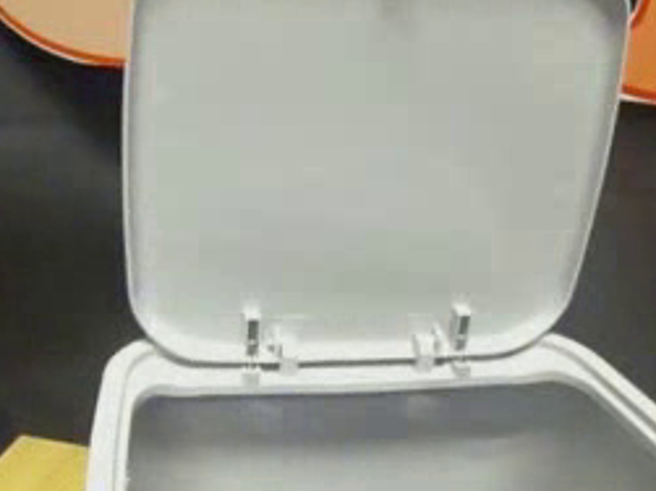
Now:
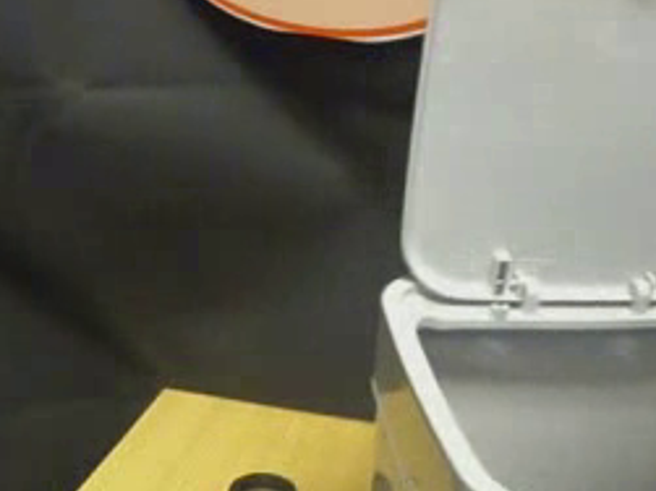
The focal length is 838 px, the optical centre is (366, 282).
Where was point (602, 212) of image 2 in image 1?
[370, 256]
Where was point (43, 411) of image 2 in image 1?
out of view
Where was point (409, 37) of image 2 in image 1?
hidden
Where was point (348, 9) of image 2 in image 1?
hidden
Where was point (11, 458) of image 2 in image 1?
out of view
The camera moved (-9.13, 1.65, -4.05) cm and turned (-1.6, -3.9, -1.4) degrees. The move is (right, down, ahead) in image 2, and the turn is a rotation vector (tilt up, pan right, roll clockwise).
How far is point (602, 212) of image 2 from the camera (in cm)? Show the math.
Match in image 1: (370, 256)
Lens distortion: too large to triangulate
Estimated depth ≈ 41.0 cm
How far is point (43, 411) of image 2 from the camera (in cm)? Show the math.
Match in image 1: out of view, so can't triangulate
Estimated depth ≈ 76.8 cm
